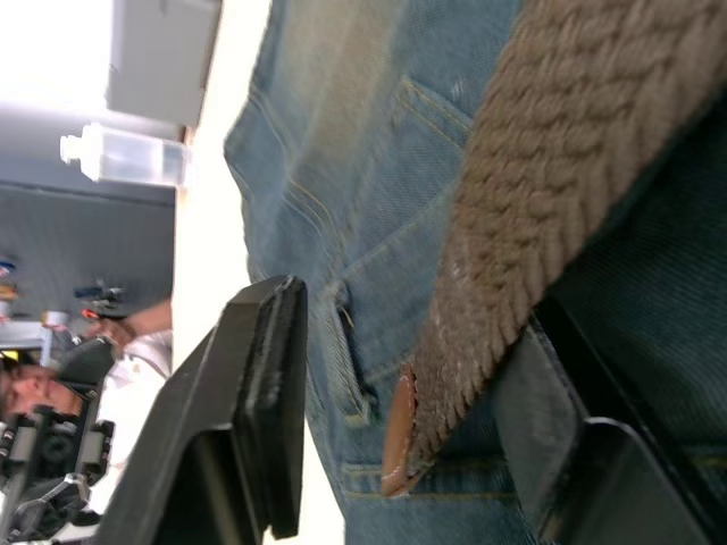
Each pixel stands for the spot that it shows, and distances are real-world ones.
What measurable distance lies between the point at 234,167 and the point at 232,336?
382mm

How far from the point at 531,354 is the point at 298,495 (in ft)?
0.134

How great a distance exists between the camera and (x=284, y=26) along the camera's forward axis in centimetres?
33.9

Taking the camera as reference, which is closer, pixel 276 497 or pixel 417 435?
pixel 276 497

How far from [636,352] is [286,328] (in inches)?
2.51

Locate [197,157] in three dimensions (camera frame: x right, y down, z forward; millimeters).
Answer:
(-272, -181, 738)

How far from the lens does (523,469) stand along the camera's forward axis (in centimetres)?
6.8

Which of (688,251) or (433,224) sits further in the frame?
(433,224)

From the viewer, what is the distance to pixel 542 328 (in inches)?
2.60

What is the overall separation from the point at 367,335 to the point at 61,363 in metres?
0.232

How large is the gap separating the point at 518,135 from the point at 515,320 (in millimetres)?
29

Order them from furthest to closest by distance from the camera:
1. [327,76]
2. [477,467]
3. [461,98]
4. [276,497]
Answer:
[327,76], [461,98], [477,467], [276,497]

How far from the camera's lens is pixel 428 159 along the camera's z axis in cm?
15.1

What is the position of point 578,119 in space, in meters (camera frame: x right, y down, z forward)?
(0.031, -0.020, 0.062)

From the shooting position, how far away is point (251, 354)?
0.065m

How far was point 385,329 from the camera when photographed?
164 mm

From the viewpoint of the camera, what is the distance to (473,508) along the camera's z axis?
0.322 ft

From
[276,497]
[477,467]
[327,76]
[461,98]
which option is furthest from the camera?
[327,76]

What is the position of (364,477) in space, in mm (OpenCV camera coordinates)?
(1, 78, 163)

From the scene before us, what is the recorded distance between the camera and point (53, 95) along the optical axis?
0.795 metres

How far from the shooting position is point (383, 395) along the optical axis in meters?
0.159

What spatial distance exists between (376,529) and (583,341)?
0.116 metres
